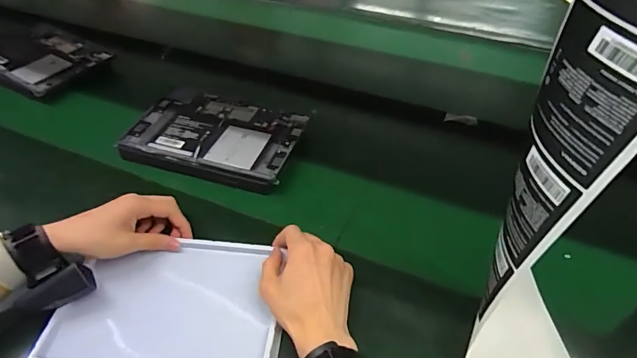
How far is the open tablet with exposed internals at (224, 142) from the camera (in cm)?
64.9
